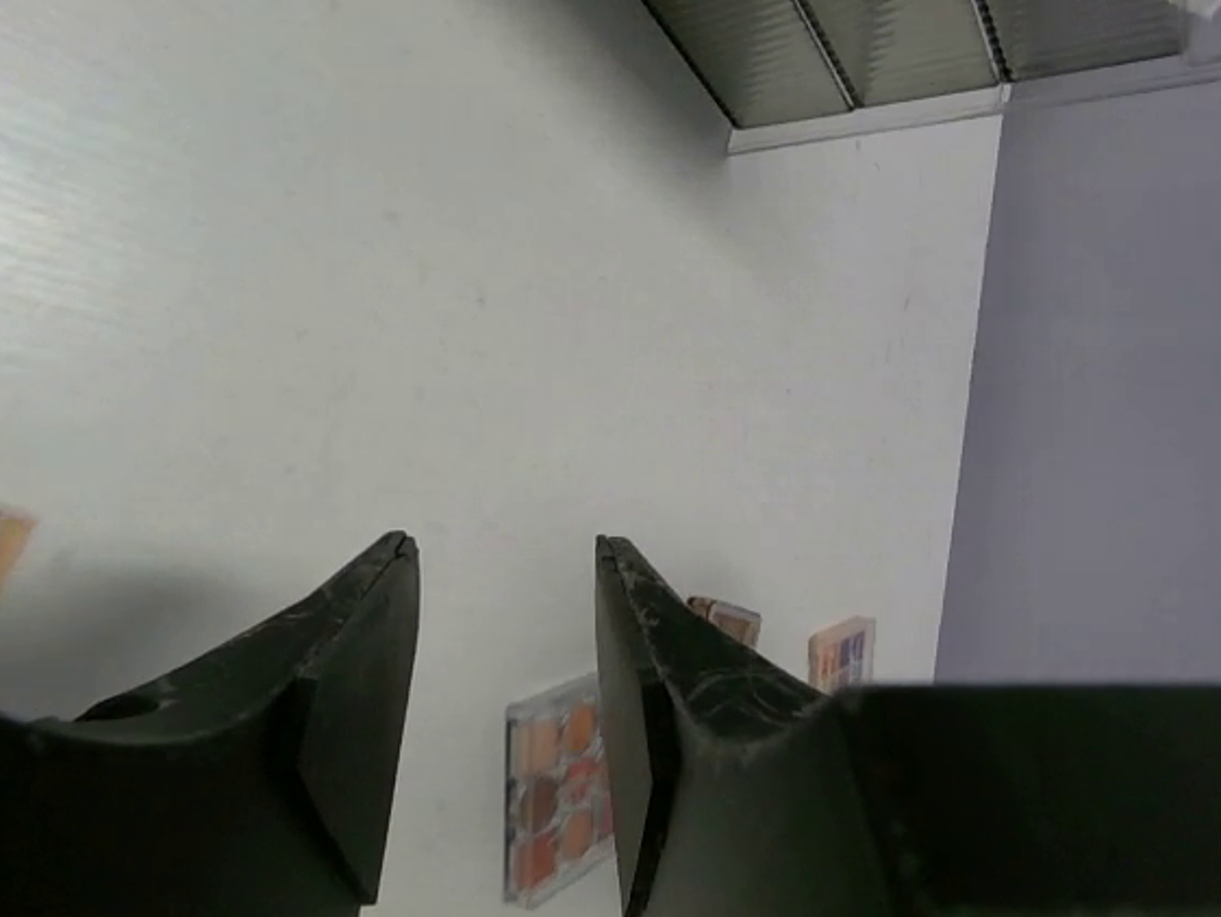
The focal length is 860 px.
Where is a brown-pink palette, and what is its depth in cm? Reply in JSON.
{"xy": [557, 787], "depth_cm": 30.3}
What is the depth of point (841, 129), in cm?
33.2
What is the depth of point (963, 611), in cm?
70.2
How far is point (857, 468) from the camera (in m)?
0.507
